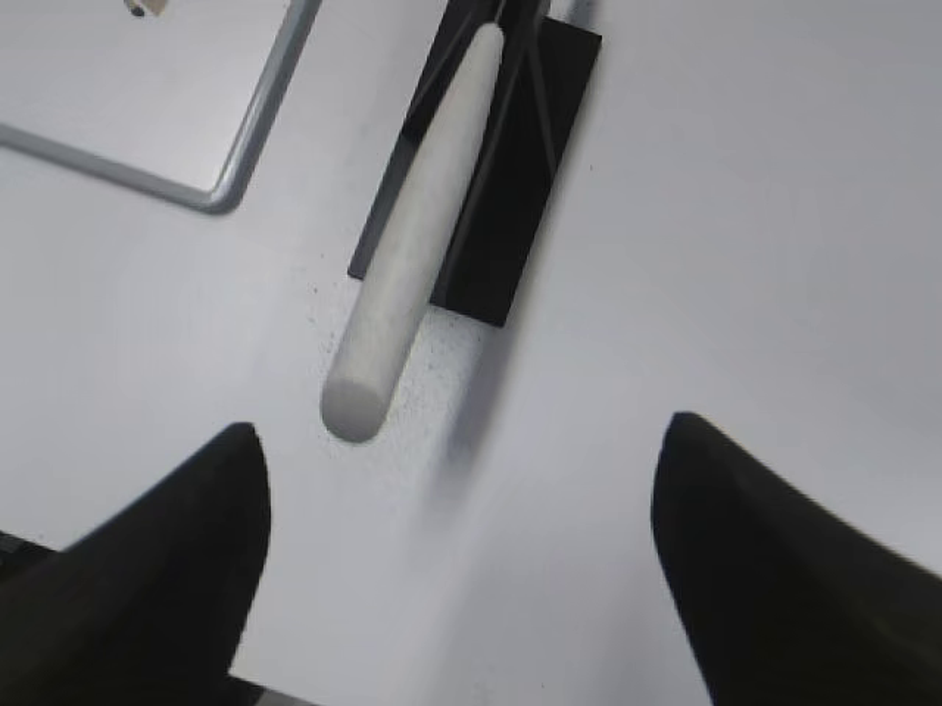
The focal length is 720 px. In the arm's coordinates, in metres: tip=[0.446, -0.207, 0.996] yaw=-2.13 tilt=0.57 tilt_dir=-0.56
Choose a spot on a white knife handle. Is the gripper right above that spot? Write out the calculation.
White knife handle: at (390, 308)
Going straight down, the gripper lands at: (459, 445)
Error right in the picture ≈ -0.019 m
Error up in the picture ≈ 0.040 m
Picture right, in the arm's axes = (cos(yaw), sin(yaw)) = (cos(-2.13), sin(-2.13)) = (-0.531, -0.848)
Picture up, in the arm's axes = (-sin(yaw), cos(yaw)) = (0.848, -0.531)
Move = error right · picture right + error up · picture up = -0.019 · (-0.531, -0.848) + 0.040 · (0.848, -0.531) = (0.044, -0.005) m
New position = tip + move = (0.446, -0.207) + (0.044, -0.005) = (0.490, -0.212) m
Length of the move = √(0.044² + (-0.005)²) = 0.044 m
Lined up (within 0.02 m)? 0.044 ≥ 0.02, so no
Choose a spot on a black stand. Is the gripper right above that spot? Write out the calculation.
Black stand: at (508, 212)
Going straight down, the gripper lands at: (459, 445)
Error right in the picture ≈ 0.024 m
Error up in the picture ≈ 0.111 m
Picture right, in the arm's axes = (cos(yaw), sin(yaw)) = (cos(-2.13), sin(-2.13)) = (-0.531, -0.848)
Picture up, in the arm's axes = (-sin(yaw), cos(yaw)) = (0.848, -0.531)
Move = error right · picture right + error up · picture up = 0.024 · (-0.531, -0.848) + 0.111 · (0.848, -0.531) = (0.081, -0.079) m
New position = tip + move = (0.446, -0.207) + (0.081, -0.079) = (0.527, -0.286) m
Length of the move = √(0.081² + (-0.079)²) = 0.113 m
Lined up (within 0.02 m)? 0.113 ≥ 0.02, so no
